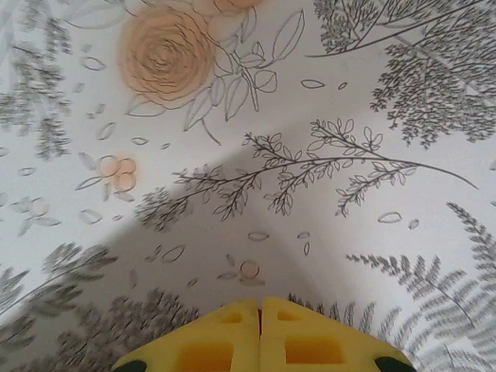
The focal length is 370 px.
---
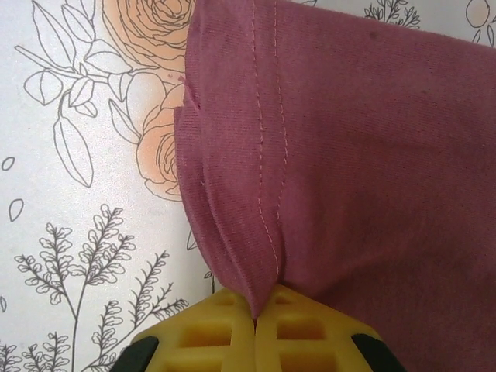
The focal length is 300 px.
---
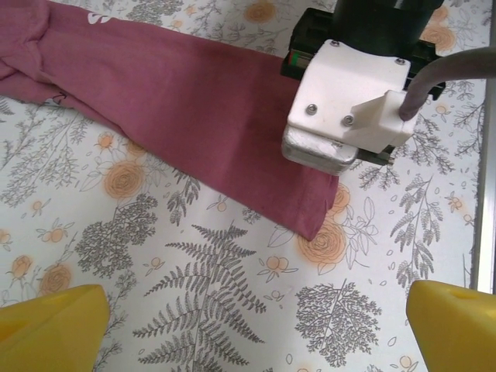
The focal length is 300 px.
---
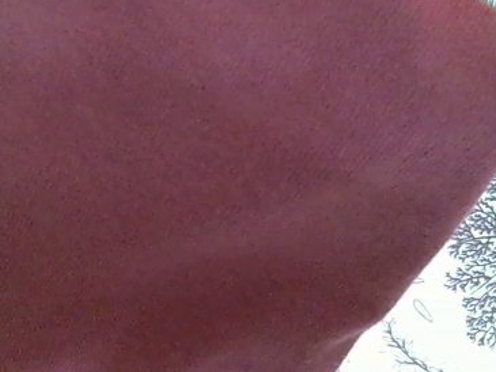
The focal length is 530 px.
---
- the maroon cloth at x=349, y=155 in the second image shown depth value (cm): 9
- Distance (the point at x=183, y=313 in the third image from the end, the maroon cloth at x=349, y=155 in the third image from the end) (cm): 6
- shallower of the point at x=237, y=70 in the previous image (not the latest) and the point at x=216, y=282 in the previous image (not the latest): point at x=216, y=282 in the previous image (not the latest)
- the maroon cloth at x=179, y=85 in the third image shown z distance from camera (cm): 33
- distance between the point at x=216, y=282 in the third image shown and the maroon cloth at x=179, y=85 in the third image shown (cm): 21
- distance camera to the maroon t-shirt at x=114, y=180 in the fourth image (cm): 11
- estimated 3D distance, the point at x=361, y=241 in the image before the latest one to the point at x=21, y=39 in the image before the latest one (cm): 45
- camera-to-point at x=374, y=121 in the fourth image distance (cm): 12
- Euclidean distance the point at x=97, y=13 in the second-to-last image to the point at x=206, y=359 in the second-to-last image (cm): 44
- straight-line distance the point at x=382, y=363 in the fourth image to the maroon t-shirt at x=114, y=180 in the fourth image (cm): 10
